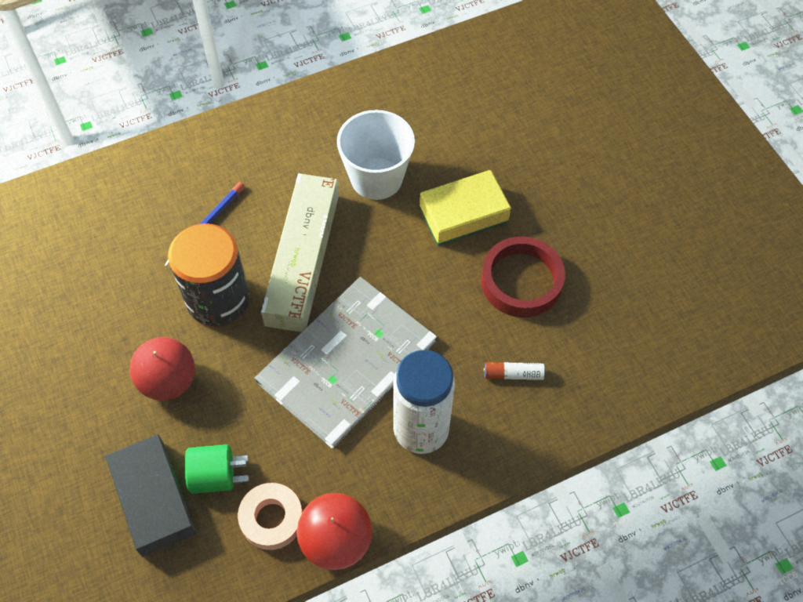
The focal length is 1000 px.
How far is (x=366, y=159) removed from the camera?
1256mm

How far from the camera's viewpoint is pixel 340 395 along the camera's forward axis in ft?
3.591

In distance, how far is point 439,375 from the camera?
0.962 meters

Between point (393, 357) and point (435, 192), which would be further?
point (435, 192)

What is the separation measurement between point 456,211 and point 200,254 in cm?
31.0

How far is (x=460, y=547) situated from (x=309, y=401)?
2.981 feet

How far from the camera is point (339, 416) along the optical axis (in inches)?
42.62

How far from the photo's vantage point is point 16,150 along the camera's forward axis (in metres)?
2.336

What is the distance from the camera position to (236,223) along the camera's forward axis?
1.215 meters

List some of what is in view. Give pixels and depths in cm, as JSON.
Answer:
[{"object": "book", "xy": [343, 361], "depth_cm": 111.4}]

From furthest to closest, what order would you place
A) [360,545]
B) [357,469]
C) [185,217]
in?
[185,217] → [357,469] → [360,545]

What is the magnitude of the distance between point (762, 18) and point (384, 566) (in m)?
1.684

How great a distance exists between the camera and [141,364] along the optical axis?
3.475 feet

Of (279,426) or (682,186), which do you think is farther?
(682,186)

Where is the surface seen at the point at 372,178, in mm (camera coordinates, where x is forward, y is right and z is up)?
(1175, -34, 144)

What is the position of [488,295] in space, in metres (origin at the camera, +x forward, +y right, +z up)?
(1.155, 0.101, 0.007)

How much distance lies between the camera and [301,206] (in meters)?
1.183

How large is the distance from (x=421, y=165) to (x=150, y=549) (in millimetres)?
564
